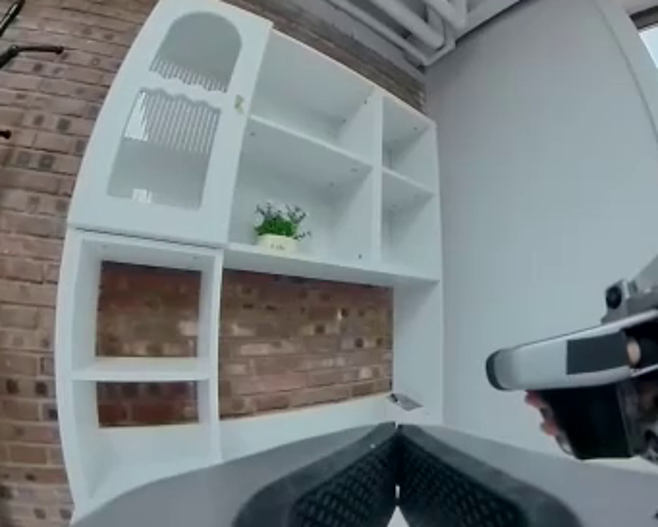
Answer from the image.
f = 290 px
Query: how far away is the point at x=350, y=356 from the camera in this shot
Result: 108.1 cm.
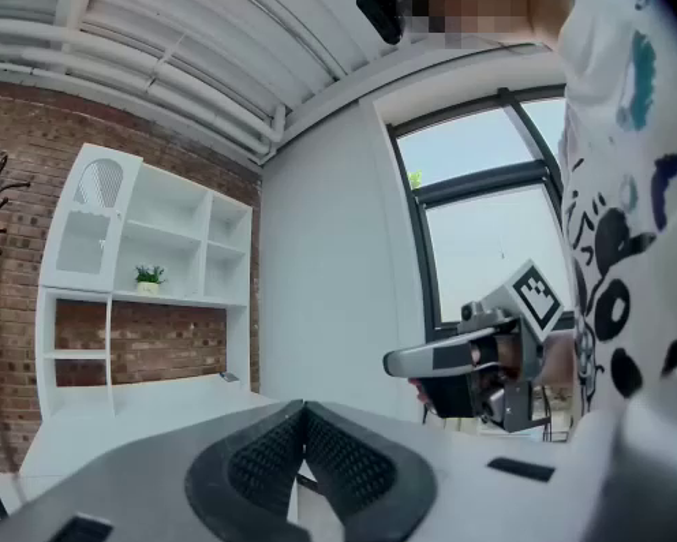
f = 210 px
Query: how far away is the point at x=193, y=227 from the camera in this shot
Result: 104.8 cm.
